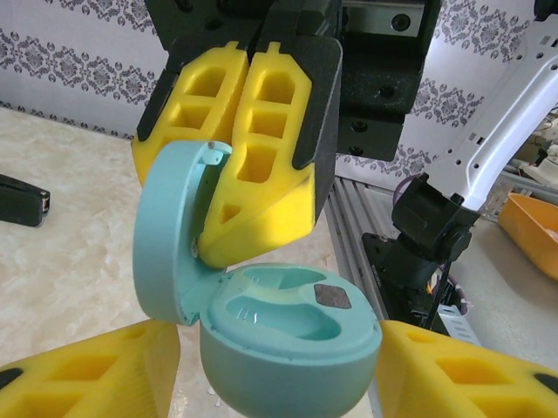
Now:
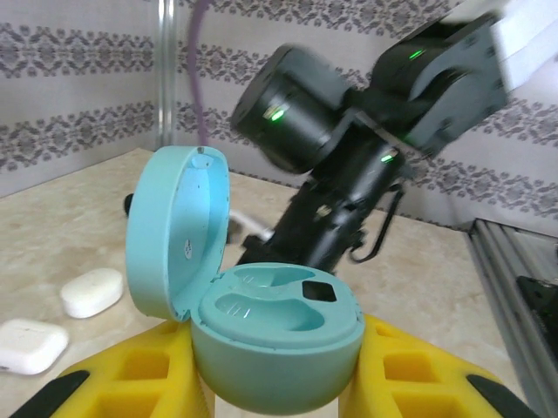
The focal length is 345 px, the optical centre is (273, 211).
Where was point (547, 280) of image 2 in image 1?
[386, 235]
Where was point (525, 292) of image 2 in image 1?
[367, 248]
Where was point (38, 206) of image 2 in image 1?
out of view
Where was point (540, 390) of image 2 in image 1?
hidden
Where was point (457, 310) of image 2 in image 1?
hidden
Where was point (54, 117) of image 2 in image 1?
out of view
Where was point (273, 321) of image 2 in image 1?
moved
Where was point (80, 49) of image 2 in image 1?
out of view
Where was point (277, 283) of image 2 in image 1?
moved
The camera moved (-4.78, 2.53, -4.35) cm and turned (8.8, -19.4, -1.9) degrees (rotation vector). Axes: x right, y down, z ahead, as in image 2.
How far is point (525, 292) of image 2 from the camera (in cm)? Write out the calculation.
Same point in image 1: (367, 248)
Lens distortion: small
Corrected for the turn = (367, 248) rotated by (-8.8, 19.4, 1.9) degrees = (515, 321)
Parallax in y = 321 - 292 = 29 px
Pixels from centre = 321 - 211 = 110 px
Depth = (focal length × move down - pixels from centre × move ahead) / parallax = (345 × 2.53 - 110 × (-4.35)) / 29 = (872.85 - (-478.5)) / 29 = 1351.35 / 29 = 46.6 cm
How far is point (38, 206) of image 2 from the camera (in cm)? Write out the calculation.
Same point in image 1: out of view, so can't triangulate
Depth by eye ≈ 50.1 cm
